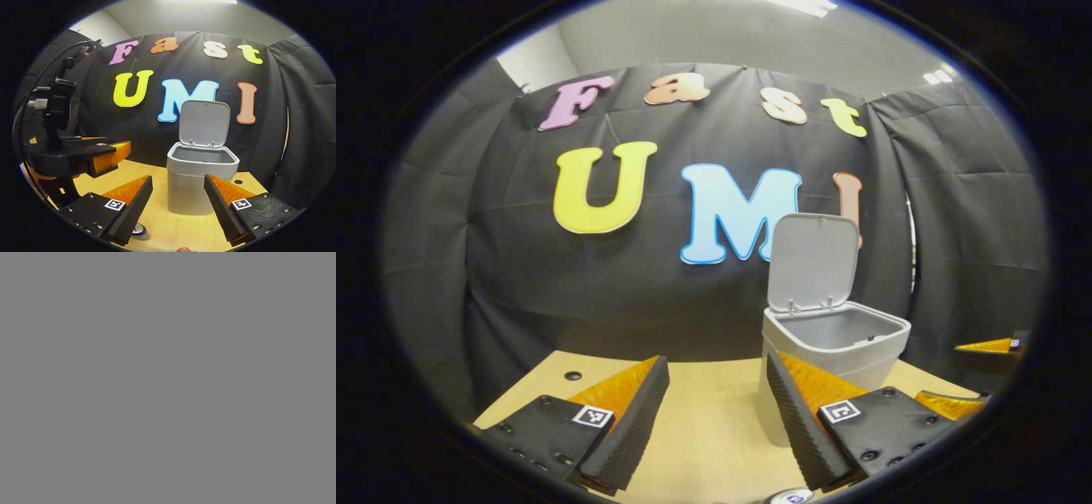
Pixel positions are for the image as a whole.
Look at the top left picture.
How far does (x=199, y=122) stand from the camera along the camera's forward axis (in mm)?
408

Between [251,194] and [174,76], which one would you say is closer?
[251,194]

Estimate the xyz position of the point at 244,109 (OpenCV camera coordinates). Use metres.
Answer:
(0.467, -0.122, 0.558)

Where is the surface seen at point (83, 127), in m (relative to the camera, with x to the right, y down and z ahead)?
(-0.742, 0.004, 0.766)

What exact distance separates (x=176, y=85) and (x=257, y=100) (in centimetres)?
53.8

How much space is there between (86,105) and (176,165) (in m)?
0.962

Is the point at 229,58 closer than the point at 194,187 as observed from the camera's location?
No

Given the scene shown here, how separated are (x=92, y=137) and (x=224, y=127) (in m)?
0.968

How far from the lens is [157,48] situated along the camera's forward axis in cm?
67.9

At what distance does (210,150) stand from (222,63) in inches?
25.50

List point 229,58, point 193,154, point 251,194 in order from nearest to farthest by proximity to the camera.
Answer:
point 251,194 < point 193,154 < point 229,58

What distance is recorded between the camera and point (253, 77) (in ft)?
1.717

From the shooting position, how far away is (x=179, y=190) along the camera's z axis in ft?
0.866

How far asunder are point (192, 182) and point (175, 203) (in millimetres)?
134

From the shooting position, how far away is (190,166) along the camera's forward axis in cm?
24.0

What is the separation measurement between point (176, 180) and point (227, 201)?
0.716ft

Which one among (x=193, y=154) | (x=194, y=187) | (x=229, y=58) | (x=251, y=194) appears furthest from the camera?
(x=229, y=58)

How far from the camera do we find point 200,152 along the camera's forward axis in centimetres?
42.3

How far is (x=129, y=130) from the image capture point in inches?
28.38

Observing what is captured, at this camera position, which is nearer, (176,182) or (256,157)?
(176,182)

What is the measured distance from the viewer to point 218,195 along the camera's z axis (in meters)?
0.080

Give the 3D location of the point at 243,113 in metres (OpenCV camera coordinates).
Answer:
(0.457, -0.091, 0.564)

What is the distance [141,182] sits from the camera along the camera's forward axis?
0.121m
